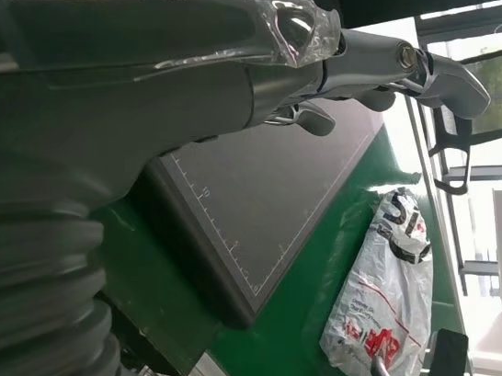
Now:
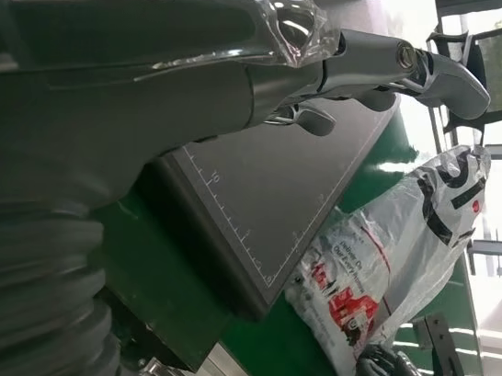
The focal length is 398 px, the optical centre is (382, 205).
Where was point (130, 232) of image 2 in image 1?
[126, 242]
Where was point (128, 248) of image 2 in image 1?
[124, 258]
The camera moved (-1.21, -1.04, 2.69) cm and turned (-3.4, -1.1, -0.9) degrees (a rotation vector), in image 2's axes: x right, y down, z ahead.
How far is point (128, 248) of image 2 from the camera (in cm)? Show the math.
In image 1: (124, 258)
Lens distortion: small
With the camera's turn undone = (124, 258) rotated by (3.4, 1.1, 0.9) degrees = (136, 230)
Disparity in y = 230 - 248 = -18 px
Pixels from centre = 230 - 205 = 25 px
Depth = (focal length * move down - pixels from centre * move ahead) / disparity = (398 * (-1.04) - 25 * 2.69) / (-18) = (-413.92 - 67.25) / (-18) = -481.17 / (-18) = 26.7 cm
